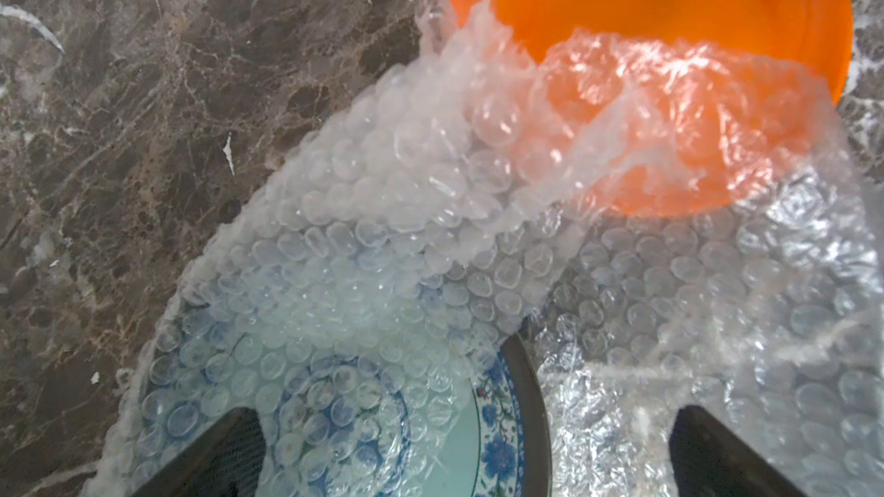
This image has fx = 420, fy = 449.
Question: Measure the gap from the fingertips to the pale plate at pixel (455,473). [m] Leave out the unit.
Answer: 0.076

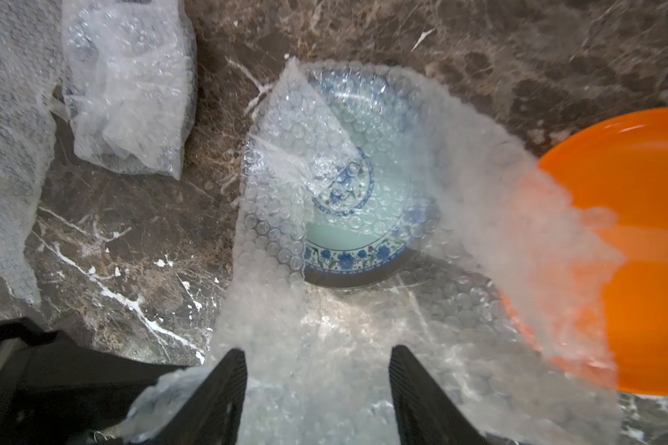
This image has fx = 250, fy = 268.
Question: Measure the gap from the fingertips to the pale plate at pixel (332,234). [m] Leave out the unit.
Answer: 0.118

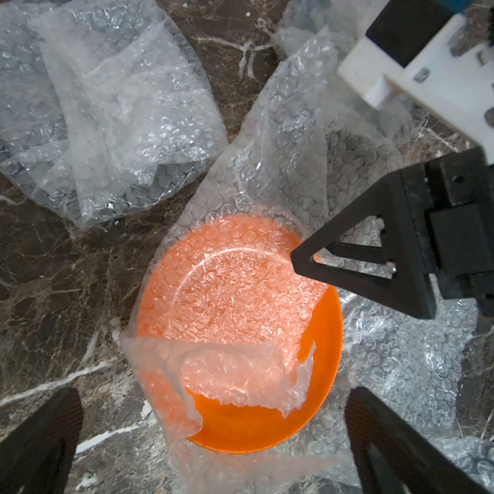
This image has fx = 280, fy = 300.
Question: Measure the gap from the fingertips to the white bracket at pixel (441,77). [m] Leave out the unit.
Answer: 0.169

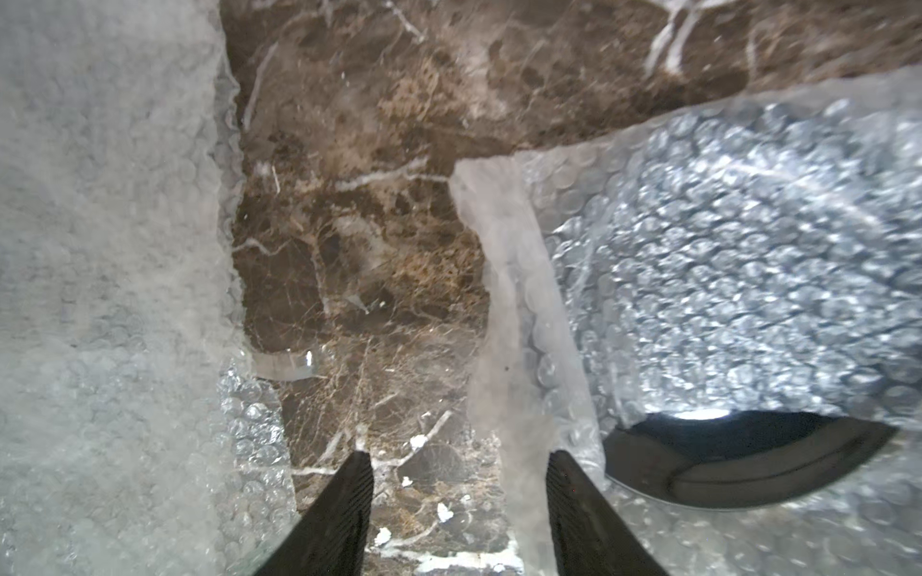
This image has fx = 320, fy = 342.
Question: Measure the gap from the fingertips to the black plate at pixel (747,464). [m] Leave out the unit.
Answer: 0.125

